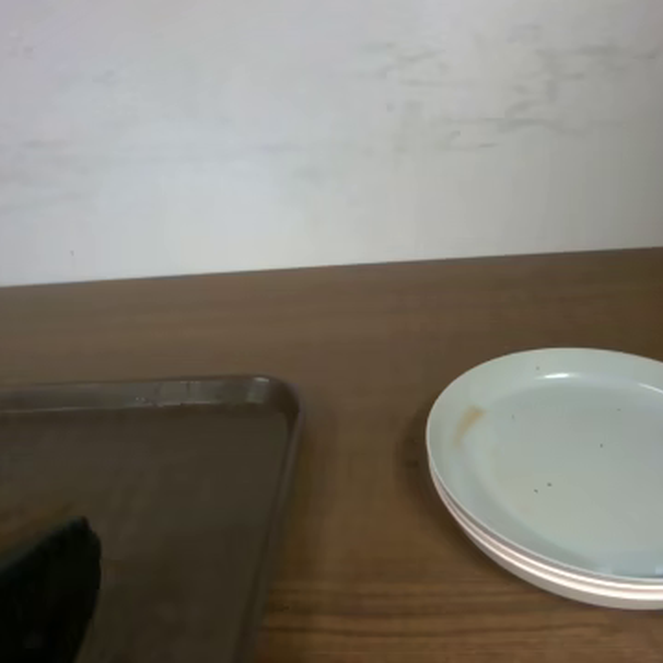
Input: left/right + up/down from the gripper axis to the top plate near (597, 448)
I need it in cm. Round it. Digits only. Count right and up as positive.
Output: 12, -13
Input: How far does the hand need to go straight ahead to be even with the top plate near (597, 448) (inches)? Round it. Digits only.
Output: 8
